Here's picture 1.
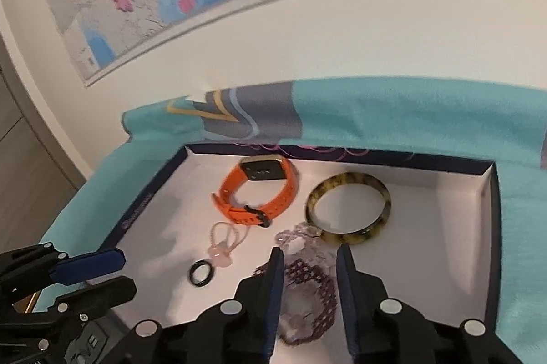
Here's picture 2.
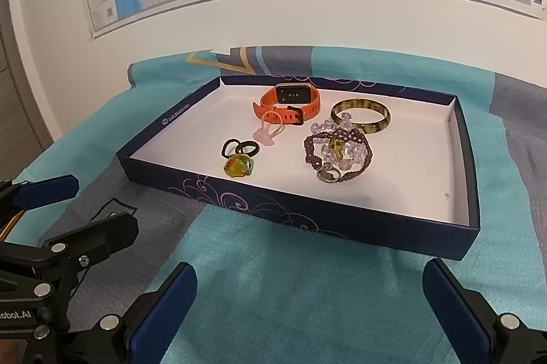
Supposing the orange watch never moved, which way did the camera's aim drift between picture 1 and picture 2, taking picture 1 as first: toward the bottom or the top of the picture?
The bottom
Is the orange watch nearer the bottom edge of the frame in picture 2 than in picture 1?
No
